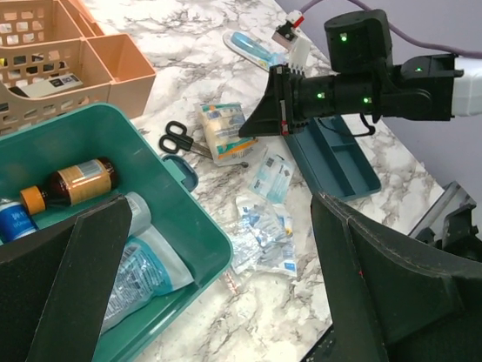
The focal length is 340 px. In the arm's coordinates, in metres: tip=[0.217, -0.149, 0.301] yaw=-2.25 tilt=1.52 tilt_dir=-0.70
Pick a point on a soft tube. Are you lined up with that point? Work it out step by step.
Soft tube: pixel (143, 266)
Going straight down, the gripper lands at: (118, 322)
Offset right in the picture ≈ 0.013 m
Offset up in the picture ≈ 0.056 m
Picture right, in the arm's axes = (cos(yaw), sin(yaw)) = (cos(-2.25), sin(-2.25)) = (-0.628, -0.778)
Picture up, in the arm's axes = (-sin(yaw), cos(yaw)) = (0.778, -0.628)
Move = offset right × picture right + offset up × picture up = 0.013 × (-0.628, -0.778) + 0.056 × (0.778, -0.628) = (0.035, -0.045) m
Target = tip + move = (0.217, -0.149) + (0.035, -0.045) = (0.252, -0.194) m
Length of the move = √(0.035² + (-0.045)²) = 0.057 m
Lined up (within 0.02 m)? 0.057 ≥ 0.02, so no
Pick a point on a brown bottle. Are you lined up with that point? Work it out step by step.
Brown bottle: pixel (72, 183)
Going straight down, the gripper lands at: (118, 322)
Offset right in the picture ≈ -0.081 m
Offset up in the picture ≈ 0.130 m
Picture right, in the arm's axes = (cos(yaw), sin(yaw)) = (cos(-2.25), sin(-2.25)) = (-0.628, -0.778)
Picture up, in the arm's axes = (-sin(yaw), cos(yaw)) = (0.778, -0.628)
Move = offset right × picture right + offset up × picture up = -0.081 × (-0.628, -0.778) + 0.130 × (0.778, -0.628) = (0.152, -0.019) m
Target = tip + move = (0.217, -0.149) + (0.152, -0.019) = (0.369, -0.168) m
Length of the move = √(0.152² + (-0.019)²) = 0.153 m
Lined up (within 0.02 m)? 0.153 ≥ 0.02, so no
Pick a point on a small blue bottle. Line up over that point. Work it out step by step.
Small blue bottle: pixel (11, 218)
Going straight down, the gripper lands at: (118, 322)
Offset right in the picture ≈ -0.128 m
Offset up in the picture ≈ 0.083 m
Picture right, in the arm's axes = (cos(yaw), sin(yaw)) = (cos(-2.25), sin(-2.25)) = (-0.628, -0.778)
Picture up, in the arm's axes = (-sin(yaw), cos(yaw)) = (0.778, -0.628)
Move = offset right × picture right + offset up × picture up = -0.128 × (-0.628, -0.778) + 0.083 × (0.778, -0.628) = (0.145, 0.047) m
Target = tip + move = (0.217, -0.149) + (0.145, 0.047) = (0.362, -0.102) m
Length of the move = √(0.145² + 0.047²) = 0.152 m
Lined up to begin with (within 0.02 m)? 0.152 ≥ 0.02, so no
